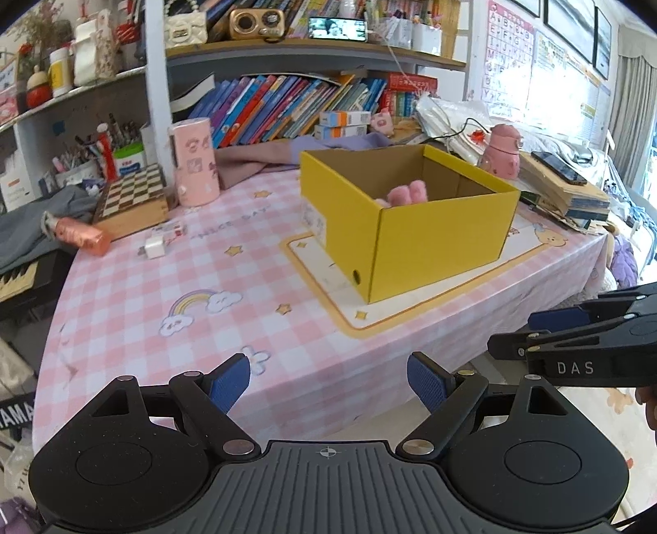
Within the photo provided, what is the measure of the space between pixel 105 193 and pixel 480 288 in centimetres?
72.8

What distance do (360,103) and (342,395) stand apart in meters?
0.833

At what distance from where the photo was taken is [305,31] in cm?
59.7

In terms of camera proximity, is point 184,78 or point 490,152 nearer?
point 490,152

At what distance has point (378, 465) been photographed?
5.4 centimetres

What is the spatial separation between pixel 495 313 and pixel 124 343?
1.574 ft

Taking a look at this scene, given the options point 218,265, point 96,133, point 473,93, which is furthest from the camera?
point 473,93

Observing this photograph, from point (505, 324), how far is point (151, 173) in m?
0.772

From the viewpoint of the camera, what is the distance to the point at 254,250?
1.384ft

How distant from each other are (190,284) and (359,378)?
0.776 feet

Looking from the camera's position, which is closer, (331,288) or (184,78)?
(331,288)

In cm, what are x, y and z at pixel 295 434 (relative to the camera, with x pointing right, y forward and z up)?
(-4.1, 33.0, -17.9)

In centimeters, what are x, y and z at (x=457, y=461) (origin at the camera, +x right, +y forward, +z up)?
(2.7, 5.3, -3.8)

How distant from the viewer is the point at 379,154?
18.38 inches

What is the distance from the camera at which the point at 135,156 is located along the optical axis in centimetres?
61.5

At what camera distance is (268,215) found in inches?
19.93

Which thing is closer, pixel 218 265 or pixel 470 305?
pixel 470 305

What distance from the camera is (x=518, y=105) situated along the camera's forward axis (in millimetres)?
1340

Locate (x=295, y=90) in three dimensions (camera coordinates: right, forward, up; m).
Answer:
(-0.094, 0.714, 0.523)

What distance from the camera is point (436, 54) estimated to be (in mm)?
712

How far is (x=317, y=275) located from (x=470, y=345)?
0.247 m

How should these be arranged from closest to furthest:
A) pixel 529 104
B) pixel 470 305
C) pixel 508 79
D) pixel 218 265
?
1. pixel 470 305
2. pixel 218 265
3. pixel 508 79
4. pixel 529 104

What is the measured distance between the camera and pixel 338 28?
0.593 metres
